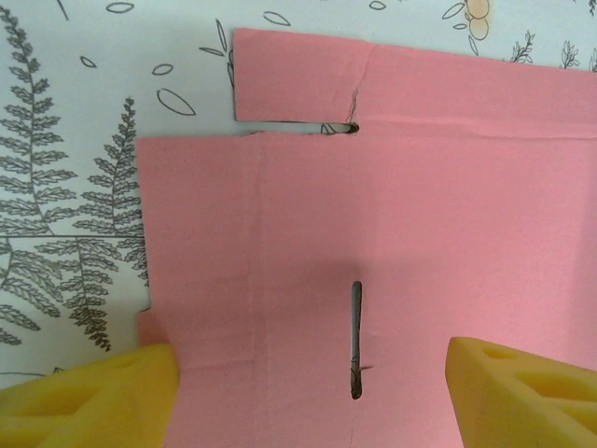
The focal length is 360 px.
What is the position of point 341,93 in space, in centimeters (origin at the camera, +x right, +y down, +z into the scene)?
(1.2, -3.9, 10.7)

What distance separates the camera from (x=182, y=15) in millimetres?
89

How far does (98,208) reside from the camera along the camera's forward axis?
3.40 inches

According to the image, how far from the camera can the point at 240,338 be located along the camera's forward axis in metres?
0.102

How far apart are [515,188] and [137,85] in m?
0.133

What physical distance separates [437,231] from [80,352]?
0.365 ft

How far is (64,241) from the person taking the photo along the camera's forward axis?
0.277 ft

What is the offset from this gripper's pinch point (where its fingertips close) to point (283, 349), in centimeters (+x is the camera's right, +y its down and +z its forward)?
(-0.7, 0.3, 1.4)

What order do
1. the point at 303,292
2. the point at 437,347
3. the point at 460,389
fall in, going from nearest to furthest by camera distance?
the point at 460,389 → the point at 303,292 → the point at 437,347

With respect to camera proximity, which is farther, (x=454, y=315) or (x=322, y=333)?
(x=454, y=315)

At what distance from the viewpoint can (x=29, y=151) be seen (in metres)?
0.080

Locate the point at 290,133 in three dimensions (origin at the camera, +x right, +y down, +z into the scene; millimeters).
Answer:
(-3, -25, 102)

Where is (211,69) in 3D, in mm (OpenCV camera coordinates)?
(-23, -40, 93)

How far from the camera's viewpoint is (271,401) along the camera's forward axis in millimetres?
108

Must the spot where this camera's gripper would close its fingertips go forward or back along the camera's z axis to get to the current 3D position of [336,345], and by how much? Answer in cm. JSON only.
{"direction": "forward", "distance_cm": 2.1}

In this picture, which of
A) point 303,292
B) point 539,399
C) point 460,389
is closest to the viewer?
point 539,399

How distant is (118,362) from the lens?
8.1 cm

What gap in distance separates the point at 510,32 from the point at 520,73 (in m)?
0.015

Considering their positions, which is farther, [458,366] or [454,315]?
[454,315]

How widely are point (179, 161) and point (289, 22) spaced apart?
0.049 m

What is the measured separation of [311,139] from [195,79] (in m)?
0.034

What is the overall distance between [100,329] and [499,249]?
136 millimetres

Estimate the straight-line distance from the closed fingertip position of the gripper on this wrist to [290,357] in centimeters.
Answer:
1.7

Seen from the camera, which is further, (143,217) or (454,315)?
(454,315)

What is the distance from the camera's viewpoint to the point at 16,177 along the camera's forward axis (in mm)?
79

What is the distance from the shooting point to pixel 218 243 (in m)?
0.097

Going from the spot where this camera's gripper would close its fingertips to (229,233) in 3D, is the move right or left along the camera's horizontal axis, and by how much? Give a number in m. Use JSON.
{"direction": "left", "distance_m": 0.021}
